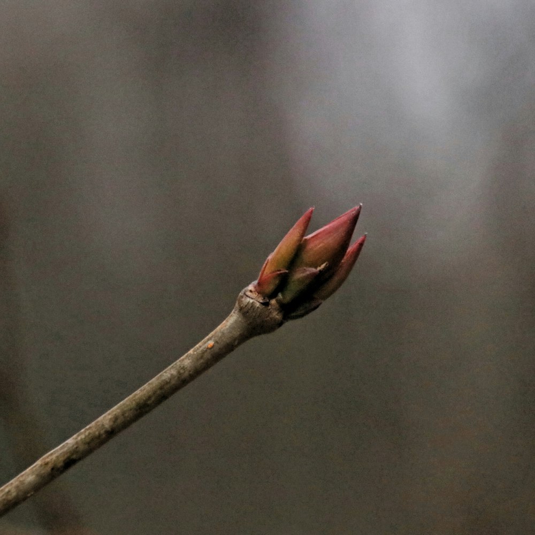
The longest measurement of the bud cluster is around 1.2 cm.
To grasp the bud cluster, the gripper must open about 0.7 cm.
